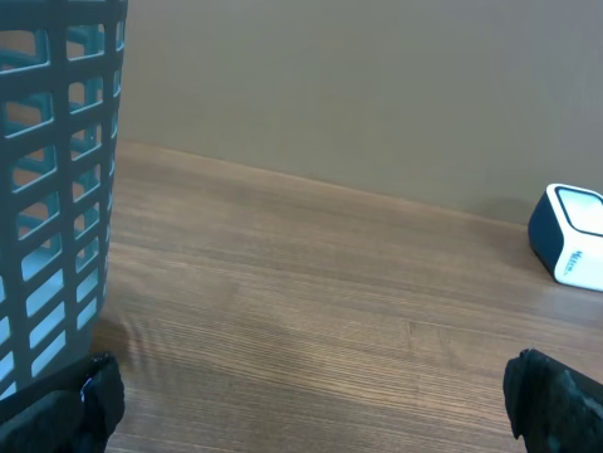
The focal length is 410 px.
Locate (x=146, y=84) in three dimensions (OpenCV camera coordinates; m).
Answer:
(-0.219, -0.201, 0.587)

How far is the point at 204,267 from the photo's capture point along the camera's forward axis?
0.395 meters

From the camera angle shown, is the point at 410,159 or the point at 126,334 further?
the point at 410,159

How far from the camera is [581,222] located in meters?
0.484

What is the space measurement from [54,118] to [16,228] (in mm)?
48

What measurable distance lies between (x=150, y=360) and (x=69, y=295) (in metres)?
0.089

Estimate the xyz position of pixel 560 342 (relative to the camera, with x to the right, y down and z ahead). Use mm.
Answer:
(255, 114, 386)

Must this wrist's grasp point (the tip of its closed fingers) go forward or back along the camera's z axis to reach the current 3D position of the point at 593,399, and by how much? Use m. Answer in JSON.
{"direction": "back", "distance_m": 0.028}

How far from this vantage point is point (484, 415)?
0.299m

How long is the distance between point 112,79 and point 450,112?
470mm

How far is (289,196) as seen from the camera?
556mm

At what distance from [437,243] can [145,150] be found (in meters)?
0.433

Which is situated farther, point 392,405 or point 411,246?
point 411,246

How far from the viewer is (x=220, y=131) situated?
608 millimetres

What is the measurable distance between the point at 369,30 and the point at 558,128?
11.60 inches

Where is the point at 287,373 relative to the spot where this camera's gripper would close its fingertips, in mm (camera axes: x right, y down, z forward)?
(-14, 75, 209)

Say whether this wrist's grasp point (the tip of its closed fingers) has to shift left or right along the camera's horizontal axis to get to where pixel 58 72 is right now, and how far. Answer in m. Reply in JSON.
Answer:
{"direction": "left", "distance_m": 0.099}

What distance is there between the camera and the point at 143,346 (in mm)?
304

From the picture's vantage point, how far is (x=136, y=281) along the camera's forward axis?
0.362 metres

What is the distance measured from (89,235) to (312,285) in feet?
0.721

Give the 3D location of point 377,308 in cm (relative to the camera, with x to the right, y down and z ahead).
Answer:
(7.2, 7.8, 38.5)

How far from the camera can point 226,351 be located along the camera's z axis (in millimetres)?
313

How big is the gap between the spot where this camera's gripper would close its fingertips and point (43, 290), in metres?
0.173

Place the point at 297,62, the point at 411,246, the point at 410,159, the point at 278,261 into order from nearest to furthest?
the point at 278,261, the point at 411,246, the point at 297,62, the point at 410,159

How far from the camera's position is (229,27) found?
0.537 metres

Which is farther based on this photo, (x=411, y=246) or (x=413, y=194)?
(x=413, y=194)

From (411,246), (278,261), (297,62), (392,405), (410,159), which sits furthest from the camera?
(410,159)
